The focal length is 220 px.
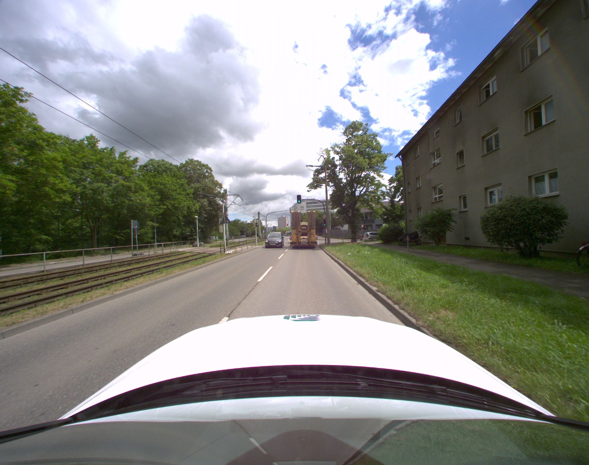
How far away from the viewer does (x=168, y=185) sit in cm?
3270

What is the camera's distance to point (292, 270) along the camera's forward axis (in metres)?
9.02

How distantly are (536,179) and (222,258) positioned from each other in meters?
15.6

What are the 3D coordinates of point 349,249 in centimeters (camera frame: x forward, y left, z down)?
(1491, -345, 121)

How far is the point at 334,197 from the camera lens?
22.9 m

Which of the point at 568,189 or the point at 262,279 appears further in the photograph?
the point at 568,189

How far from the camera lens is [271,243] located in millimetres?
22874

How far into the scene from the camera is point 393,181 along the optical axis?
3315 cm

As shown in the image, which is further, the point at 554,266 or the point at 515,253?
the point at 515,253

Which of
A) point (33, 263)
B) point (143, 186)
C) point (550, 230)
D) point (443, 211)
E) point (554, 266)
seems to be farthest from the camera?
point (143, 186)

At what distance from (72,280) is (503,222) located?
53.6 ft

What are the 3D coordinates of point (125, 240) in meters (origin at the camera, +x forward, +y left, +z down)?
(27.92, 21.96, 1.16)

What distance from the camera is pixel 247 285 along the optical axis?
6.60m

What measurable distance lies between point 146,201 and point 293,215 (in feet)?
56.4

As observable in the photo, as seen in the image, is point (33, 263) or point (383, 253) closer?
point (383, 253)

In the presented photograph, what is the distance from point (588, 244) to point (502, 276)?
290 centimetres

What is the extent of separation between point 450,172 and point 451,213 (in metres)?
3.28

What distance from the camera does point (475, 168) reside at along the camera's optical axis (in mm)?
12576

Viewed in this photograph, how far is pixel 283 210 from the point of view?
43.0 m

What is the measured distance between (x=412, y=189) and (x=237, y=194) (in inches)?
866

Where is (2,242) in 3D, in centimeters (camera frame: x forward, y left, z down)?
(1640, 2202, 81)

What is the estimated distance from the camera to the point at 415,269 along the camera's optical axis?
6570 mm

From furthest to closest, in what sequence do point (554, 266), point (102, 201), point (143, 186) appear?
point (143, 186) > point (102, 201) > point (554, 266)
